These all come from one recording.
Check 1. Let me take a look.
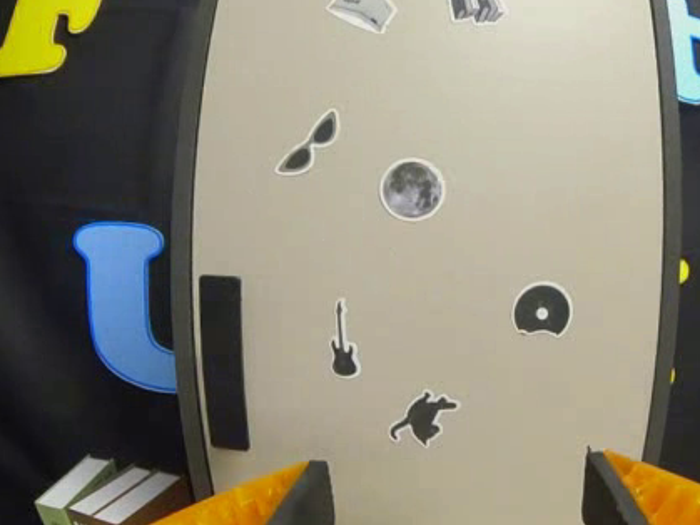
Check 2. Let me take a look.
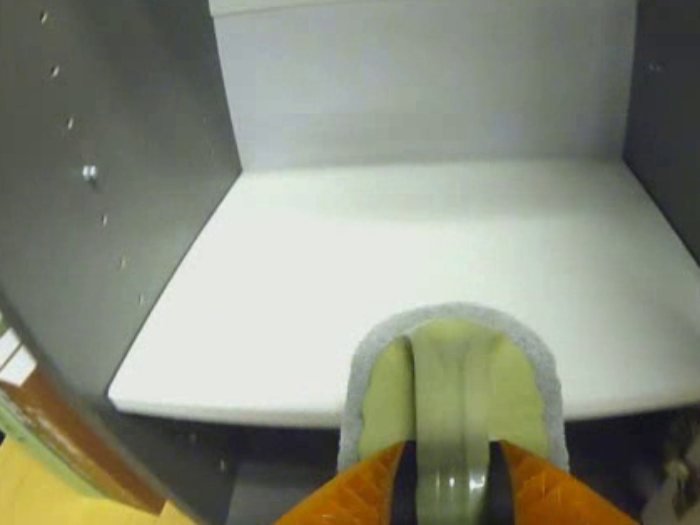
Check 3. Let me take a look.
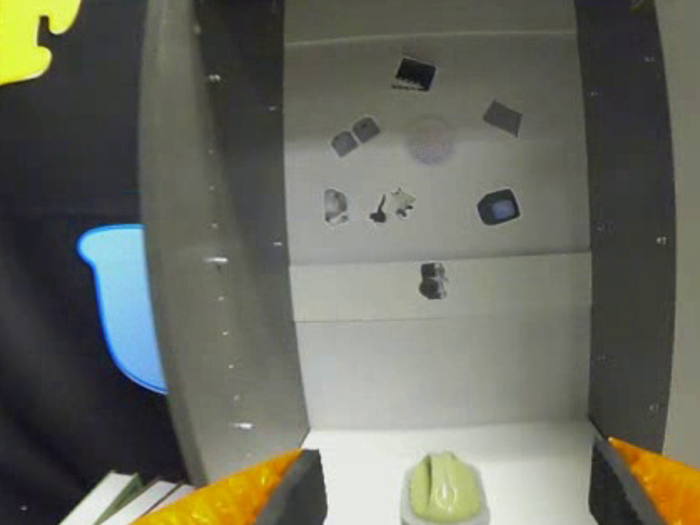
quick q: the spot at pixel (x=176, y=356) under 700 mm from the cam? yes
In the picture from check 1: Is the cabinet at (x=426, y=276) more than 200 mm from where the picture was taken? yes
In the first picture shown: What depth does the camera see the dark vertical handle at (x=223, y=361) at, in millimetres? Roughly 369 mm.
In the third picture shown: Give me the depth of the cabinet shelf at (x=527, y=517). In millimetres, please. That's 407 mm.
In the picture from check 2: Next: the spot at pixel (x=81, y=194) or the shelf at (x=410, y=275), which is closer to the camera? The spot at pixel (x=81, y=194) is in front.
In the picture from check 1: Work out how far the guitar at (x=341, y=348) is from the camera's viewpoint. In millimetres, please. It's about 363 mm away.
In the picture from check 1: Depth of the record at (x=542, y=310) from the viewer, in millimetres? Estimated at 350 mm.
